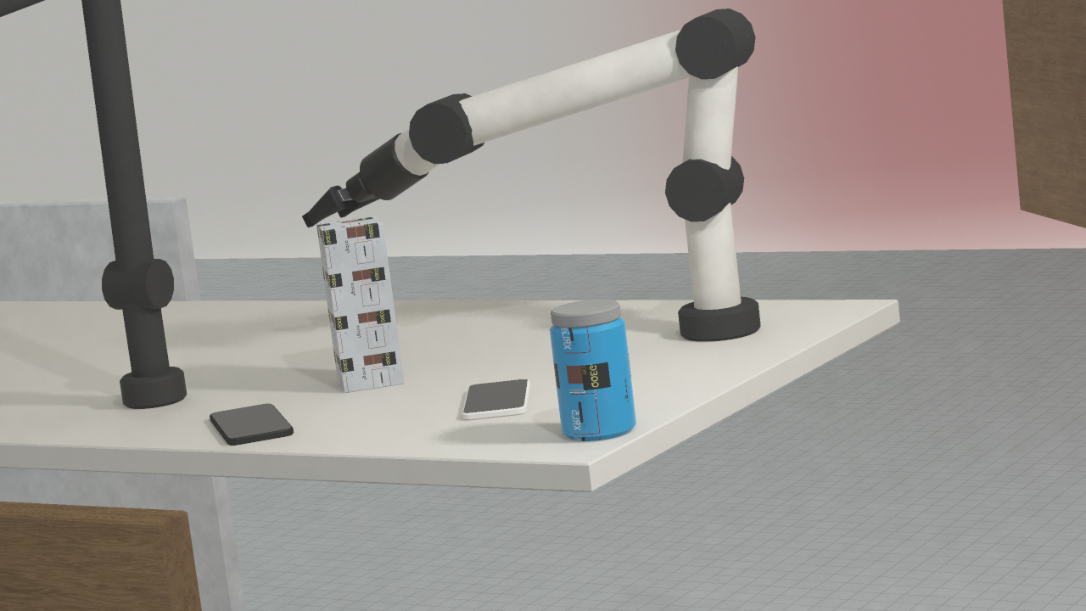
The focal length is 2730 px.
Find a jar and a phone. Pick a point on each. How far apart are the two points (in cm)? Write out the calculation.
Jar: at (592, 370), depth: about 278.6 cm
Phone: at (496, 400), depth: about 301.1 cm
Difference in the image plane: about 10.8 cm
Depth difference = 301.1 - 278.6 = 22.5 cm
Distance = sqrt(difference in the image plane^2 + depth difference^2) = sqrt(10.8^2 + 22.5^2) = 25.0 cm
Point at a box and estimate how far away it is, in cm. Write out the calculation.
Pixel: (360, 304)
Opposite edges: (349, 218), (372, 387)
Apparent size = sqrt((372 - 349)^2 + (387 - 218)^2) = 171 px
Physical size: about 19.8 cm
Depth = focal length * physical size / apparent size = 2730 * 19.8 / 171 = 316.1 cm
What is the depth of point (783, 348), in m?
3.137
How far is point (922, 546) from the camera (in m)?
4.878
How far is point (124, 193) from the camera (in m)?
3.192
